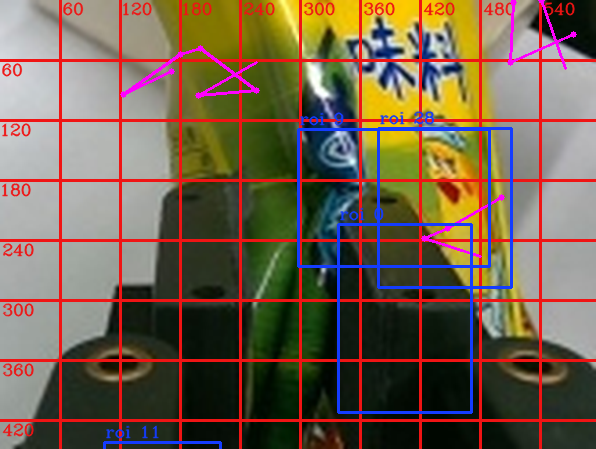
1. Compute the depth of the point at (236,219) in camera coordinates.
4.3 in
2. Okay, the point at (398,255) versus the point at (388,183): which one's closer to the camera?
The point at (398,255)
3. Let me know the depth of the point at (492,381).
3.0 in
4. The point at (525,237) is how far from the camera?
14.8 in
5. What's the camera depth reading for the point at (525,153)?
16.6 in
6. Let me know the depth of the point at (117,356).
3.0 in
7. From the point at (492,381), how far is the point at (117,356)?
1.4 in
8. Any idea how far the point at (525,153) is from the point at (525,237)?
2.5 in
